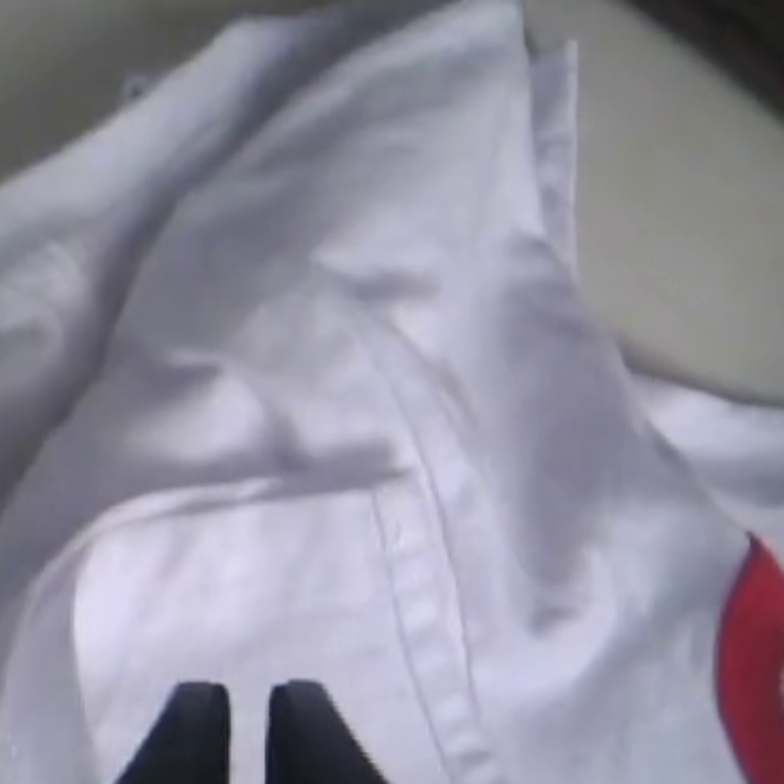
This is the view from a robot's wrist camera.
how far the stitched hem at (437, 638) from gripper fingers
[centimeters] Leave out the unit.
8.9
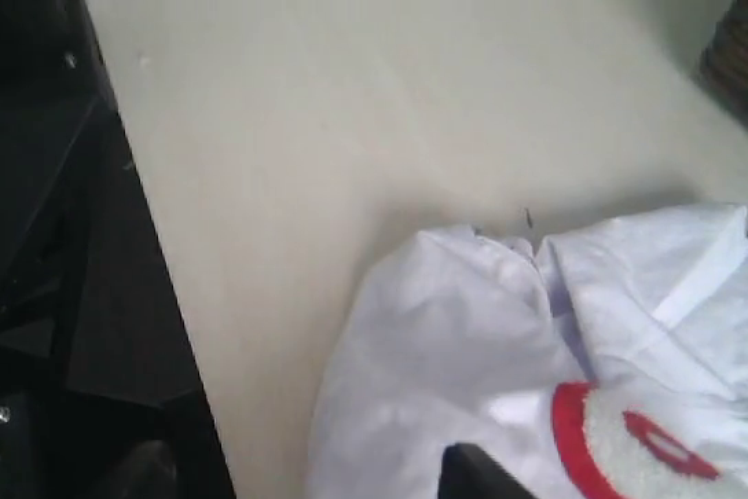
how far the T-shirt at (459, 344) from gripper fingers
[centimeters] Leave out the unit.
22.2
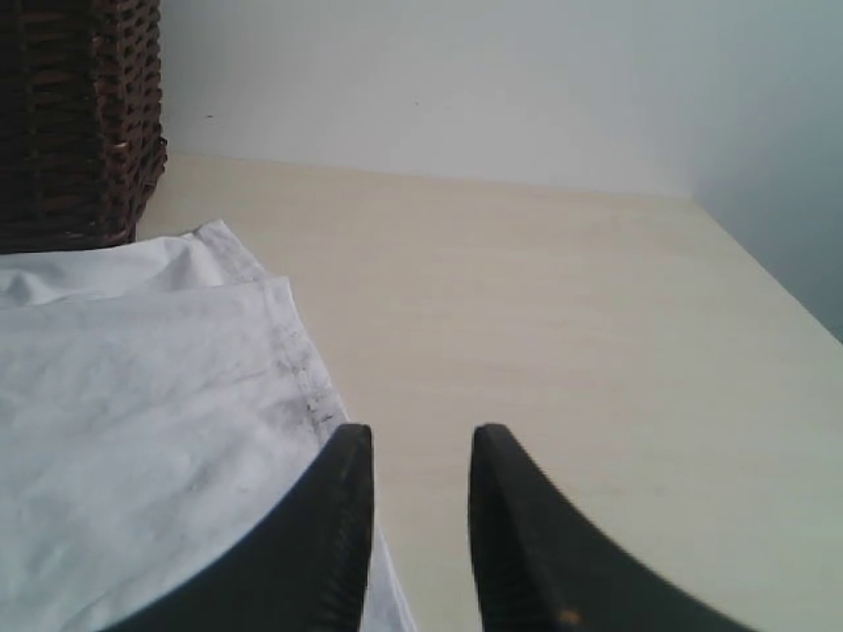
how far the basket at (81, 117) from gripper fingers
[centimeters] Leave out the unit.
38.9
